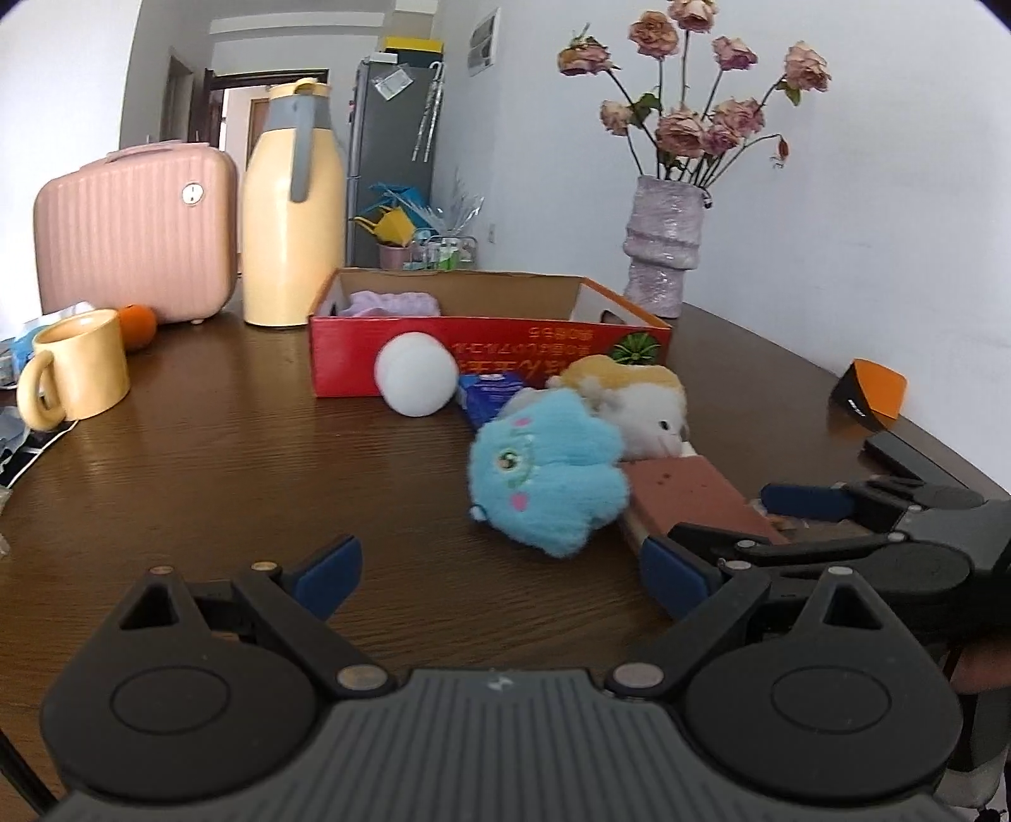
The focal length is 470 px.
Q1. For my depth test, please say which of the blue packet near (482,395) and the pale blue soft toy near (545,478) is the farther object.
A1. The blue packet.

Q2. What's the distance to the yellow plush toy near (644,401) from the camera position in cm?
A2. 30.3cm.

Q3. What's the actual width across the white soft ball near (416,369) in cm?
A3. 6.0cm.

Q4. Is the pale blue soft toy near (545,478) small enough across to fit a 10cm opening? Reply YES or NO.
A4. YES.

